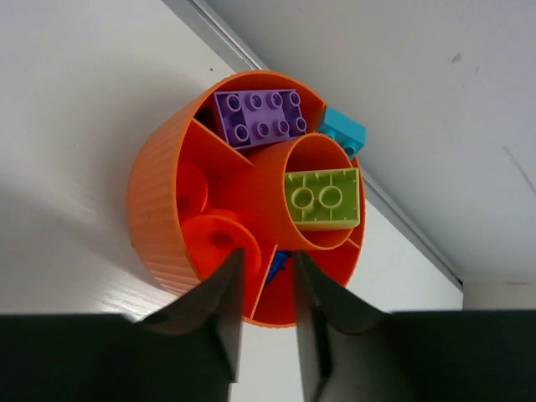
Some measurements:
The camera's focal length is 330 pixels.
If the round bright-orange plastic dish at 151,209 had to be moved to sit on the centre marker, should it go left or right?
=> right
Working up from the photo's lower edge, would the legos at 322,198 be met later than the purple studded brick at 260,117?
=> no
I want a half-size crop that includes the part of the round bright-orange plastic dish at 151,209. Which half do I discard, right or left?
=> right
